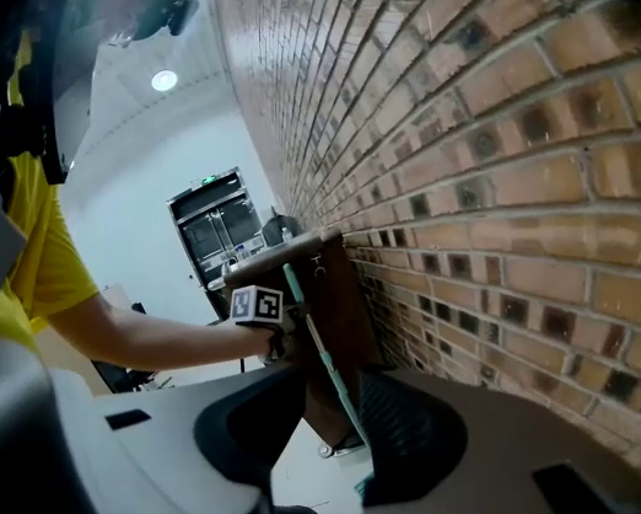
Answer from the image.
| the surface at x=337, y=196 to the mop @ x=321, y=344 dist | 0.53m |
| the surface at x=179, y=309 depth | 4.06m |
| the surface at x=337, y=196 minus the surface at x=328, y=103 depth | 0.24m |
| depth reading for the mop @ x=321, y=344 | 0.47m |
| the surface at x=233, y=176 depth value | 4.11m |
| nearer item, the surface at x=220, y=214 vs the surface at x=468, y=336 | the surface at x=468, y=336 |
